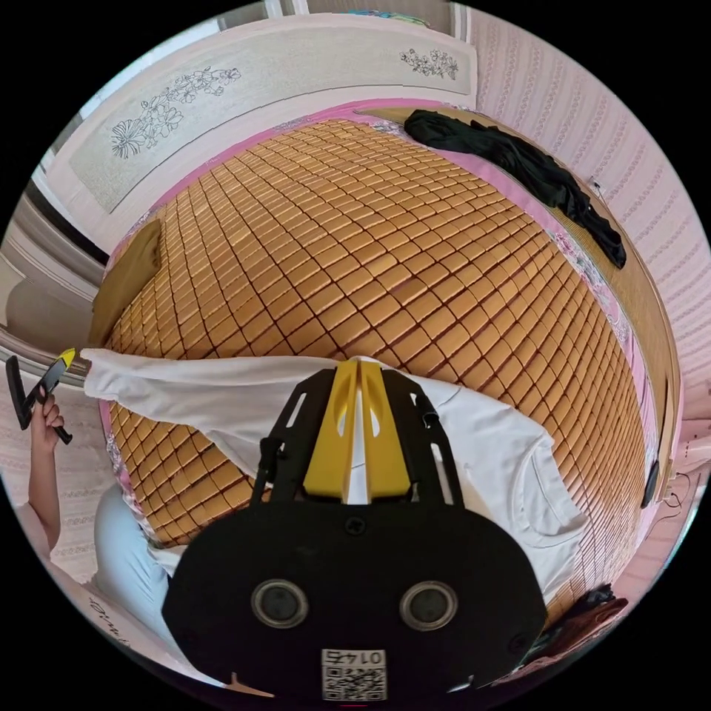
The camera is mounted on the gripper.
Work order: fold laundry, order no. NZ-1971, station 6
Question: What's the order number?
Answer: NZ-1971

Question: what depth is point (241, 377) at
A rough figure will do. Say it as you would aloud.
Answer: eighteen centimetres

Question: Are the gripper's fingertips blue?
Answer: No, they're yellow.

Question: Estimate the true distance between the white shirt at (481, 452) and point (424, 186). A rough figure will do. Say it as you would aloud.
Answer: thirty-nine centimetres

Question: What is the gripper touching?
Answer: Its yellow tips are over the white shirt, but it isn't clear whether they are gripping it.

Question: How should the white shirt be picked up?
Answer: Pinch the fabric gently and lift slowly so it doesn't snag or stretch.

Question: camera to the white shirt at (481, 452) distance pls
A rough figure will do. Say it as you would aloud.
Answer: seventeen centimetres

